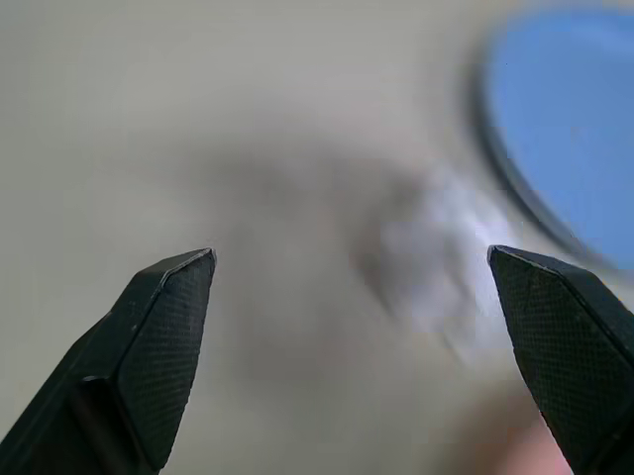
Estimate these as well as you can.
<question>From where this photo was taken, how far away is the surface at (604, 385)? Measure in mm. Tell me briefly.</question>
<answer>That's 60 millimetres.</answer>
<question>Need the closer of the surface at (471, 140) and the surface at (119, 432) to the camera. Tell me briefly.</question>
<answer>The surface at (119, 432) is in front.</answer>
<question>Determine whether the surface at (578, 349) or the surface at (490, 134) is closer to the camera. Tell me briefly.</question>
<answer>The surface at (578, 349) is in front.</answer>
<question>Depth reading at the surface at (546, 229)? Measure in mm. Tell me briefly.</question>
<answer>It's roughly 200 millimetres from the lens.</answer>
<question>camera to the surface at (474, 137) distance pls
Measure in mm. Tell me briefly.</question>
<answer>Depth: 227 millimetres.</answer>
